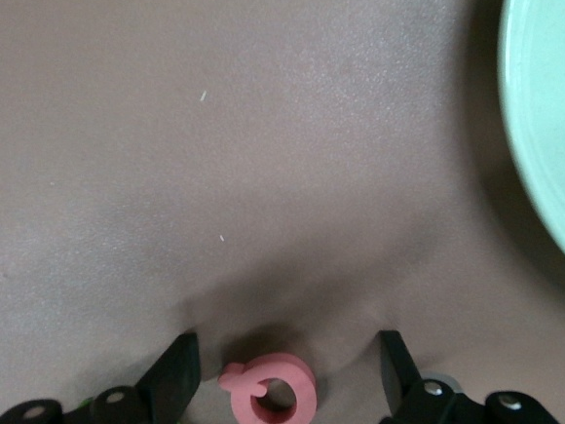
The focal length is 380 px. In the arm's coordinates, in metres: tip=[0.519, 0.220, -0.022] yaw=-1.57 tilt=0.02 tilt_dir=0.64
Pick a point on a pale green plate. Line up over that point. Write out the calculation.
Pale green plate: at (561, 35)
Where the gripper would land: (289, 344)
Offset right in the picture ≈ 0.100 m
Offset up in the picture ≈ 0.121 m
Picture right, in the arm's axes = (cos(yaw), sin(yaw)) = (cos(-1.57), sin(-1.57)) = (0.001, -1.000)
Picture up, in the arm's axes = (-sin(yaw), cos(yaw)) = (1.000, 0.001)
Move = offset right × picture right + offset up × picture up = 0.100 × (0.001, -1.000) + 0.121 × (1.000, 0.001) = (0.121, -0.100) m
New position = tip + move = (0.519, 0.220) + (0.121, -0.100) = (0.640, 0.120) m
Length of the move = √(0.121² + (-0.100)²) = 0.157 m
Lined up before the move (within 0.02 m)? 0.157 ≥ 0.02, so no
